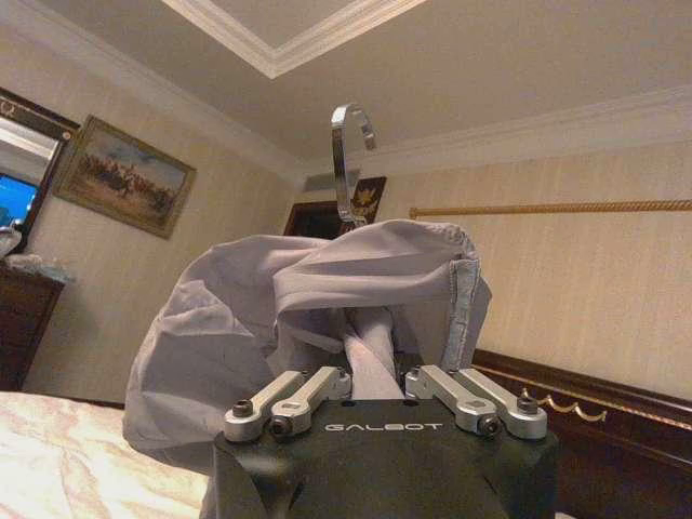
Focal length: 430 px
Please compare point (599, 208) and point (116, 226) and say which is nearer to the camera.
Answer:
point (599, 208)
What's the distance to point (29, 168) from the camera position?
Answer:
about 8.9 feet
Compute the depth of point (611, 30) in camera coordinates.
Answer:
about 5.6 feet
What's the straight distance from point (611, 30) over to point (29, 168)?
Answer:
about 10.8 feet
Estimate, in the real 3D scene, the distance from point (80, 18) to point (116, 226).
Answer:
about 4.5 feet
How far off is point (132, 226) from whoever took this picture?
Answer:
about 10.5 feet
